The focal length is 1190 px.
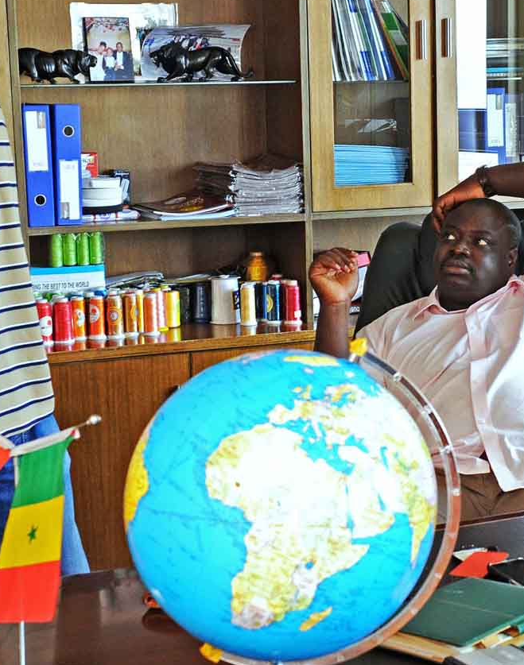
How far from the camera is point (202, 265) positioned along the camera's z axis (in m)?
3.84

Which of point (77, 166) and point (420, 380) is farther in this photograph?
point (77, 166)

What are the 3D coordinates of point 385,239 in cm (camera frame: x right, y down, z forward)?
(30, -23, 291)

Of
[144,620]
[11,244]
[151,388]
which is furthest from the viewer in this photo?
[151,388]

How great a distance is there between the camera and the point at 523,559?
1567 mm

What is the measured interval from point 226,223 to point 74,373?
2.13ft

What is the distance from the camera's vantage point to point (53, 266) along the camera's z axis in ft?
11.2

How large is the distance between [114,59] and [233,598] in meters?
2.84

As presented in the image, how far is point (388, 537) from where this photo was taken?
0.96 meters

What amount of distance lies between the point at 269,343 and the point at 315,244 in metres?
0.56

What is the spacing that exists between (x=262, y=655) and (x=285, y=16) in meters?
2.91

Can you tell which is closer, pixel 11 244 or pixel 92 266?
pixel 11 244

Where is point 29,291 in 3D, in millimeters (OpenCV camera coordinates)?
(-398, -71, 2030)

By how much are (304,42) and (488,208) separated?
1130mm

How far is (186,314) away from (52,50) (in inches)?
35.1

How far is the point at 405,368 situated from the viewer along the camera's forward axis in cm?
267

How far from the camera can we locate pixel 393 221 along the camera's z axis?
13.2 ft

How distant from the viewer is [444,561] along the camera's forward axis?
105 cm

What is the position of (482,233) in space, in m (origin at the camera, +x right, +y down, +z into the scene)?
(0.48, -0.22, 2.63)

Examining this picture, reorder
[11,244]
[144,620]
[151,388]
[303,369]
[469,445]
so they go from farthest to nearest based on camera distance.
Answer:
[151,388]
[469,445]
[11,244]
[144,620]
[303,369]

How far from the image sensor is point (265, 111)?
3833mm

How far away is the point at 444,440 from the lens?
3.66ft

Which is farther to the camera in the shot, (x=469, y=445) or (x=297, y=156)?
(x=297, y=156)
